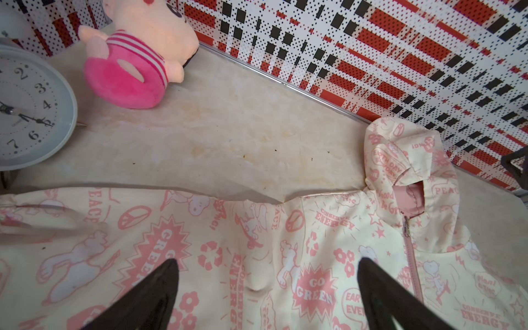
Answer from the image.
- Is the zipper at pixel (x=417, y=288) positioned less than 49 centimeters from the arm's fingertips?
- yes
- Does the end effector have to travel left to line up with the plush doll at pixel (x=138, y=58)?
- yes
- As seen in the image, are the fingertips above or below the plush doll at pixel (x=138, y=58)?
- below
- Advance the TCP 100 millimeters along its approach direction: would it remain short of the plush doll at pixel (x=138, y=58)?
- yes
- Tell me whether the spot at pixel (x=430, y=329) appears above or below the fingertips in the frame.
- below
